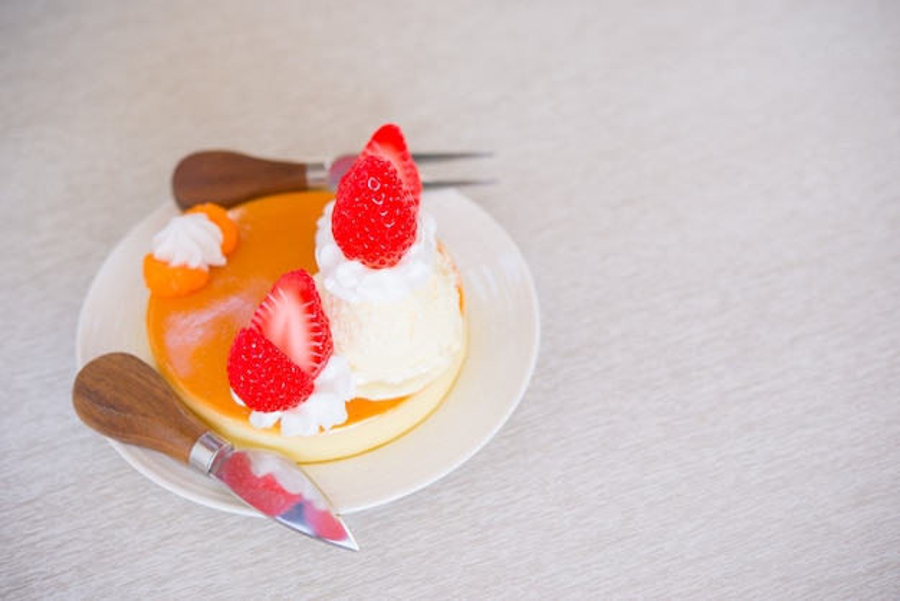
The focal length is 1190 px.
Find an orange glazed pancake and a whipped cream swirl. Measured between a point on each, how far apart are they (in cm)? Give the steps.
Orange glazed pancake: pixel (235, 306), depth ≈ 47.4 cm
Whipped cream swirl: pixel (370, 278), depth ≈ 43.8 cm
Difference in the image plane ≈ 5.7 cm
Depth difference = 47.4 − 43.8 = 3.6 cm
Total distance = √(difference in the image plane² + depth difference²) = √(5.7² + 3.6²) = 6.7 cm
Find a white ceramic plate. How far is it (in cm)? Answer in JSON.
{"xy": [413, 449], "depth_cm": 45.4}
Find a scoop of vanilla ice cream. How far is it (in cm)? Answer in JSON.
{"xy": [391, 314], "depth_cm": 44.4}
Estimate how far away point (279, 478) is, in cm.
43.5
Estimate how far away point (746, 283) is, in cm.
52.6
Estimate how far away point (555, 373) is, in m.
0.494
